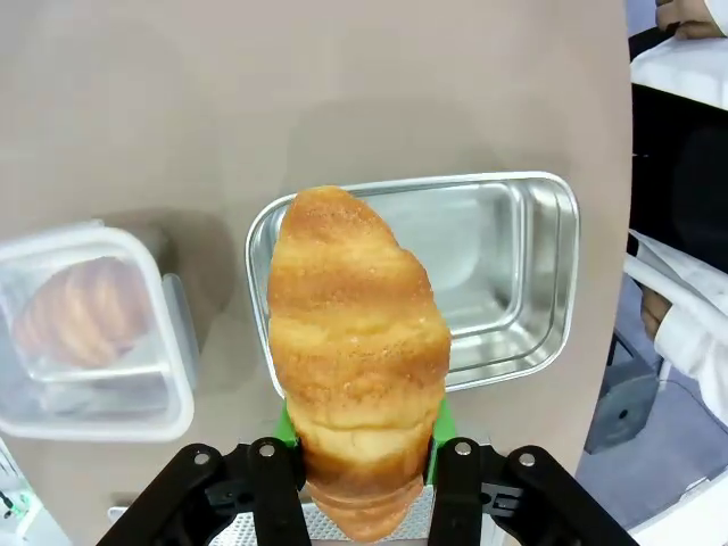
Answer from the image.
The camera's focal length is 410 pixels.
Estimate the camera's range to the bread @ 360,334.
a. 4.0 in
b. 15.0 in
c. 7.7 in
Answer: a
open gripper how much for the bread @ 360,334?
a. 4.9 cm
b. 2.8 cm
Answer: a
